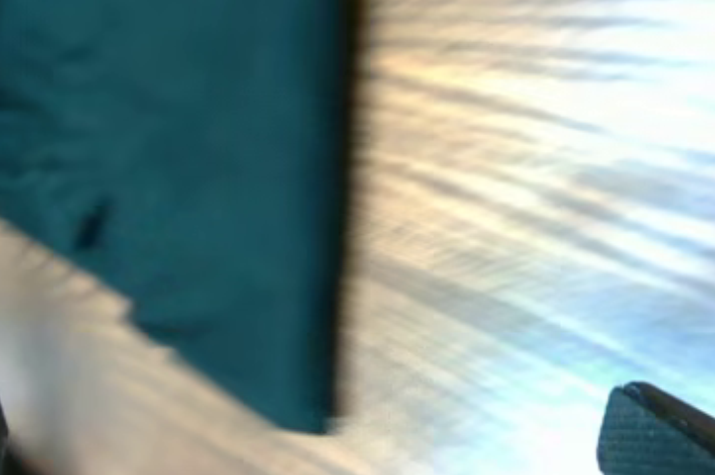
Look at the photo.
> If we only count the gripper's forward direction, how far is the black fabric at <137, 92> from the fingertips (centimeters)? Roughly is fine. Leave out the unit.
22
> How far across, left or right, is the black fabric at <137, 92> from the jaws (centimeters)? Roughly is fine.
8 left
